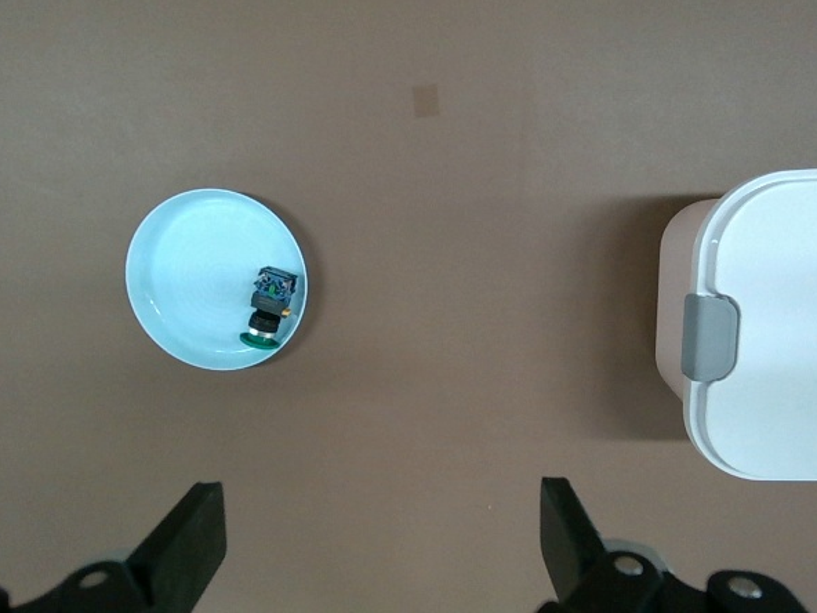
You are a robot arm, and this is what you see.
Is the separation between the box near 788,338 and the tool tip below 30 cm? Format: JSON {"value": false}
